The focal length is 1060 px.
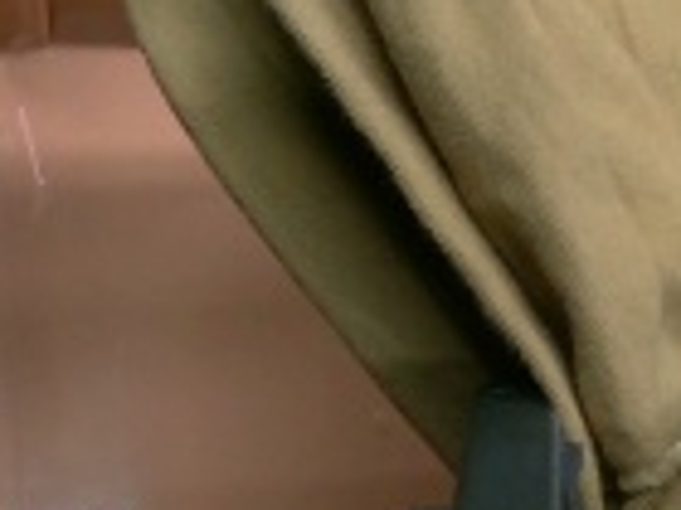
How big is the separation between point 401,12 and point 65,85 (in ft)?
0.724

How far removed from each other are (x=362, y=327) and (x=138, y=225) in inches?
7.21

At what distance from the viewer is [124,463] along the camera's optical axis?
252 mm

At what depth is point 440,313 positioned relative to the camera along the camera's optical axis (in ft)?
0.350

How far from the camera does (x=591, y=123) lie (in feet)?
0.322

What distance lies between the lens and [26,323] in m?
0.265

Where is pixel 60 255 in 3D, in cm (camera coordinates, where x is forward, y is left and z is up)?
(27.5, 6.5, -0.1)

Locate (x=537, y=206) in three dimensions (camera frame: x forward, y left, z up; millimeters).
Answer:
(93, -17, 4)

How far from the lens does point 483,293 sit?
0.093 metres

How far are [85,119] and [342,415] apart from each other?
102 mm

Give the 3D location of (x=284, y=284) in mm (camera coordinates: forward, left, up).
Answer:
(282, 13, -8)

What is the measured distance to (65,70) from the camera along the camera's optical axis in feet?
0.991

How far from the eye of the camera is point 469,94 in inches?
3.64

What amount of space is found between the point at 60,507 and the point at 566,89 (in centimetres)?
18.3

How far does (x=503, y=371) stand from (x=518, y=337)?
0.013 metres

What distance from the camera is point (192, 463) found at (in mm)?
254

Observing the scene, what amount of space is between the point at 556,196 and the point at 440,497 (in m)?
0.180

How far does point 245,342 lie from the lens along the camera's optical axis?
0.893 feet
